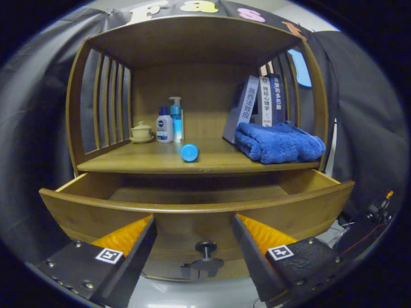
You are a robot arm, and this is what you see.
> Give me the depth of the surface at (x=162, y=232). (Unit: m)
About 0.137 m from the camera.
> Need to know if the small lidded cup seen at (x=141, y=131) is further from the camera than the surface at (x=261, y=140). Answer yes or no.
yes
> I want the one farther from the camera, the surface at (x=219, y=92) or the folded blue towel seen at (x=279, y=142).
That's the surface at (x=219, y=92).
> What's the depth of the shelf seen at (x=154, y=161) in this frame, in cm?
That's 27.3 cm.
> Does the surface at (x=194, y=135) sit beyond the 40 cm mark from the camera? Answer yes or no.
yes
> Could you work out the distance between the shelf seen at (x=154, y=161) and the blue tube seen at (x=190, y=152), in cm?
Looks like 7.3 cm.
